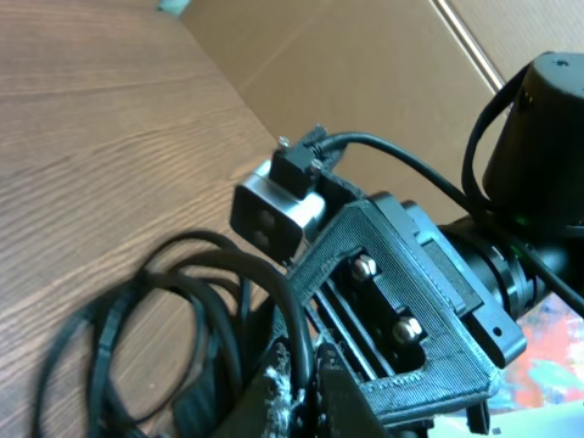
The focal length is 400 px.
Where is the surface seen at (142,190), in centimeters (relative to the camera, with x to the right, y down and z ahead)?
(-19.9, -3.8, 54.1)

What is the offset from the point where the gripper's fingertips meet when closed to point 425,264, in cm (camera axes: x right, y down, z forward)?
(3.6, -2.0, 2.1)

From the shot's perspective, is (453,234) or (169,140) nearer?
(453,234)

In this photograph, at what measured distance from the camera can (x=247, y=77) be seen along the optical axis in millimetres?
895

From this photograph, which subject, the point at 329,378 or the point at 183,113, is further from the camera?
the point at 183,113

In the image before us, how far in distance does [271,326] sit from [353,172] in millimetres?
811

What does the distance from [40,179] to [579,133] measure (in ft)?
1.587

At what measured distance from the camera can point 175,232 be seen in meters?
0.543

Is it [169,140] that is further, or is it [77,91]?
[169,140]

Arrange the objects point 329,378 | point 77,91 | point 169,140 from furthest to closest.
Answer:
point 169,140 > point 77,91 > point 329,378

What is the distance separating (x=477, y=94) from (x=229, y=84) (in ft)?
1.724

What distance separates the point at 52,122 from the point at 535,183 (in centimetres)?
52.6

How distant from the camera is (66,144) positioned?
489 millimetres

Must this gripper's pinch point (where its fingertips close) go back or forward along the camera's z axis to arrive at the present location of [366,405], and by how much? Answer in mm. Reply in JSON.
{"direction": "back", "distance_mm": 32}

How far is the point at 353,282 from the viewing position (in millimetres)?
122

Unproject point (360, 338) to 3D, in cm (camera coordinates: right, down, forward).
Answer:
(2.2, 3.8, 12.6)

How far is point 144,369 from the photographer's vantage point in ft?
1.347

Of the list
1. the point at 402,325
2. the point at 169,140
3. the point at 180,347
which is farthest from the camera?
the point at 169,140

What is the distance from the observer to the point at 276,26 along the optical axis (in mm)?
830

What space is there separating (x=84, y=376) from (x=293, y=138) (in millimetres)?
662

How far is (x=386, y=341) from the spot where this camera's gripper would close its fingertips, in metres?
0.035

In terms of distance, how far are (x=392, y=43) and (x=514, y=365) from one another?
0.819m

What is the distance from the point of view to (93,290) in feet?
1.369

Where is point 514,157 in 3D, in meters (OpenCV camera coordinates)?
(0.094, -0.026, 0.161)

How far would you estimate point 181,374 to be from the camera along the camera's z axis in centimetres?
43.7

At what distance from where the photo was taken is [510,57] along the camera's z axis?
0.704 metres

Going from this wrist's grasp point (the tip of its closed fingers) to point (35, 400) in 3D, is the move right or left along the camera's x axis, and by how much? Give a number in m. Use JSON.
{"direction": "left", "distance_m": 0.213}
